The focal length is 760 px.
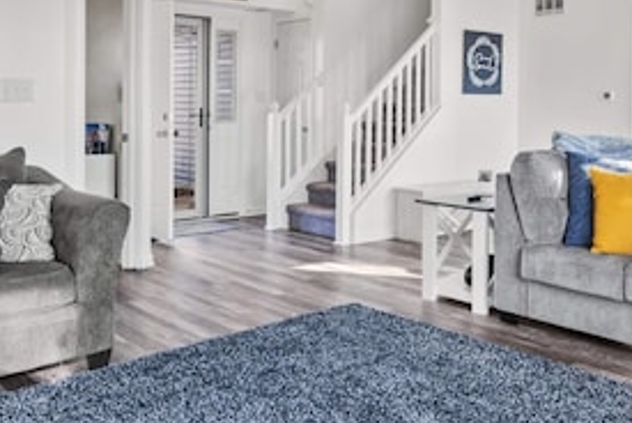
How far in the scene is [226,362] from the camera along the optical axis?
355 cm

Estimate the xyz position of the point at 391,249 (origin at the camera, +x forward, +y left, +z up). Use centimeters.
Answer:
(621, -63, -30)

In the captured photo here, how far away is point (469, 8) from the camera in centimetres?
723

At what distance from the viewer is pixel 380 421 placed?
2861 mm

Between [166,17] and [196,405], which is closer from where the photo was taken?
[196,405]

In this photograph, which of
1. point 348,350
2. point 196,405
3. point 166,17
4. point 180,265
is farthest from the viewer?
point 166,17

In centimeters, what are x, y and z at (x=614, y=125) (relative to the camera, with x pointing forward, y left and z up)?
(696, -287, 82)

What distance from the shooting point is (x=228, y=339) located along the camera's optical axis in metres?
3.88

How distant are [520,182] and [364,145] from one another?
121 inches

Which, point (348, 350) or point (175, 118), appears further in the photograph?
point (175, 118)

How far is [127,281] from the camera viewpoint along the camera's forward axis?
203 inches

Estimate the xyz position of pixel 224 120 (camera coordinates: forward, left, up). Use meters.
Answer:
(7.69, 0.88, 0.92)

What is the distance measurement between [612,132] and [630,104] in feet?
1.04

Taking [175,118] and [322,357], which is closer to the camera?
[322,357]

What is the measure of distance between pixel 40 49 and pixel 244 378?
2.29m

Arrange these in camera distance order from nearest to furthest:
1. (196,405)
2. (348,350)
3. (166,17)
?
(196,405) → (348,350) → (166,17)

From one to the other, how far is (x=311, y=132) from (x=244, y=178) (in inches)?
35.4

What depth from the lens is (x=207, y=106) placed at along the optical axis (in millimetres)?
7609

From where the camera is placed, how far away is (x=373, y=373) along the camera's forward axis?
11.0 feet

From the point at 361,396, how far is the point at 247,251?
311 centimetres

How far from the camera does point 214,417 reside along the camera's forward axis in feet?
9.71

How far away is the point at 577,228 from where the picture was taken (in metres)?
3.78

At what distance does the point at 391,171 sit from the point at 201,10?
2.46 meters
